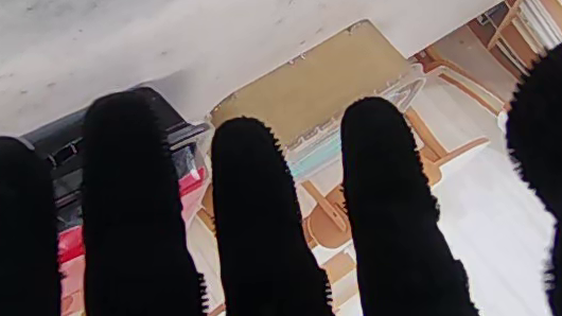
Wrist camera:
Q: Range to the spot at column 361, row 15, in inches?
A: around 16.0 inches
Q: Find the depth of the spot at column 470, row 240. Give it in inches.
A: around 24.1 inches
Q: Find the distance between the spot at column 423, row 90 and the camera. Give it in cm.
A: around 72.4 centimeters
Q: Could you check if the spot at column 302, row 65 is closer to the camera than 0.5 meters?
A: yes
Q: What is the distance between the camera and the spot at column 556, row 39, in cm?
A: around 79.3 centimeters
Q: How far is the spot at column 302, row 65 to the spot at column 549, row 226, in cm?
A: around 38.7 centimeters
